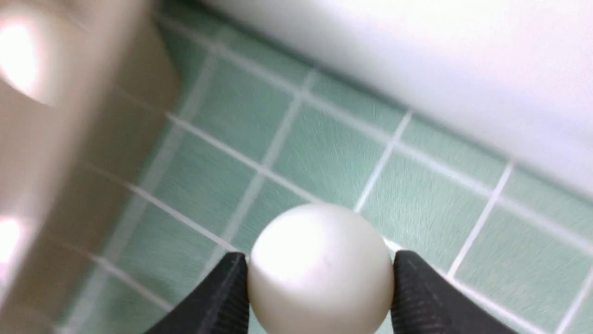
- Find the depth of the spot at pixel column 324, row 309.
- Estimated at 9.2 centimeters.
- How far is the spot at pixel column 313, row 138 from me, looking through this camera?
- I'd estimate 25.1 centimeters.
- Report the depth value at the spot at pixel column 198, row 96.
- The depth is 25.5 centimeters.
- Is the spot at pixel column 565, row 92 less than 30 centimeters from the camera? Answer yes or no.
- yes
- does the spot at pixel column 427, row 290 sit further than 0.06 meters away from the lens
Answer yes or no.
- yes
